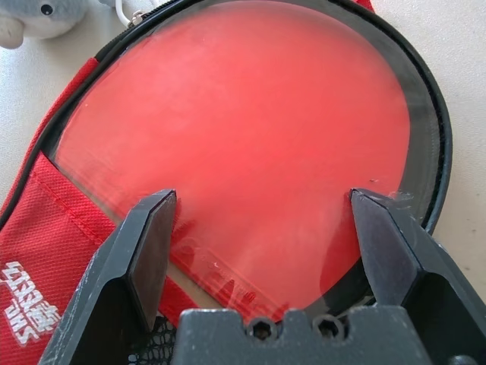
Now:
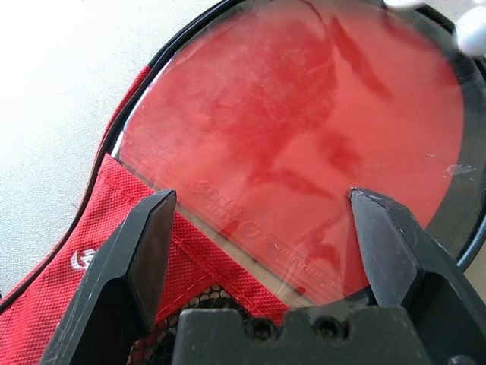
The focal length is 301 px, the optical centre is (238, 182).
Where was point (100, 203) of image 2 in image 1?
[31, 210]
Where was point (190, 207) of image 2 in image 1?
hidden
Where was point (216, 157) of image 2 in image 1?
[165, 173]
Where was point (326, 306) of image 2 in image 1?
hidden
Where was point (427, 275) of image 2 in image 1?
on the gripper
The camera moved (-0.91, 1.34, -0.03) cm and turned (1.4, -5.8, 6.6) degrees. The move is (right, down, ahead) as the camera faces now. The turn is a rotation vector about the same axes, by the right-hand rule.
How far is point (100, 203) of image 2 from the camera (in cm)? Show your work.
Match in image 1: (31, 210)
Lens distortion: small
Corrected for the turn = (31, 210) rotated by (-1.4, 5.8, -6.6) degrees = (77, 236)
Parallax in y = 236 - 203 = 33 px
Pixels from centre = 236 - 182 = 54 px
Depth = (focal length * move down - pixels from centre * move ahead) / parallax = (301 * 1.34 - 54 * (-0.03)) / 33 = (403.34 - (-1.62)) / 33 = 404.96 / 33 = 12.3 cm
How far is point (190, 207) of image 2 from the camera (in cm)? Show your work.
Match in image 1: hidden, so can't triangulate
Estimated depth ~ 12.9 cm
